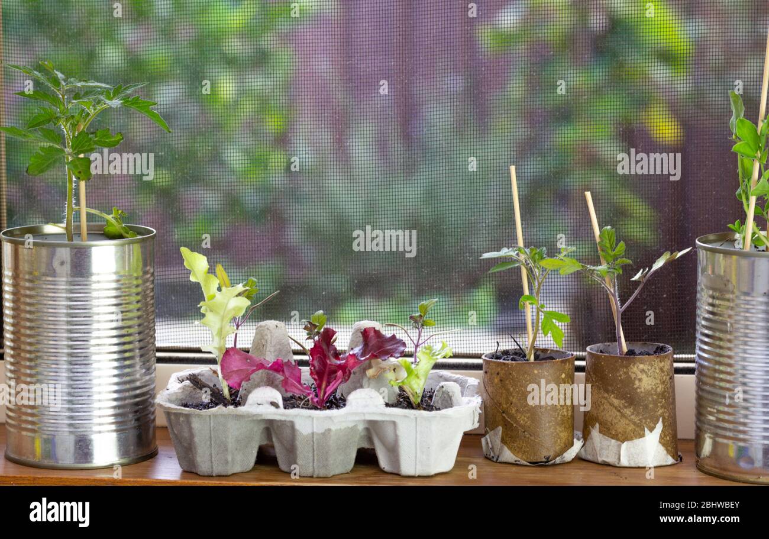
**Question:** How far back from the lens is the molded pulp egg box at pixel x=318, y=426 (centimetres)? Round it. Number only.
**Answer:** 64

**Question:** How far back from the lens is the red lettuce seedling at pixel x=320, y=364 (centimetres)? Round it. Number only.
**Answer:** 66

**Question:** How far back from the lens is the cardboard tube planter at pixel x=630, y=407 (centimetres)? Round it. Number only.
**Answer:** 65

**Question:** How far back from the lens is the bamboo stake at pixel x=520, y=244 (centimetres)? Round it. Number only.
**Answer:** 67

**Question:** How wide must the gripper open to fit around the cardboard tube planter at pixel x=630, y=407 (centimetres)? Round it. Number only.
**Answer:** 4

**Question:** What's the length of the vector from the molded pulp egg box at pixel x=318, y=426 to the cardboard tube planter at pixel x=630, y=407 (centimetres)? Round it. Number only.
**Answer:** 15

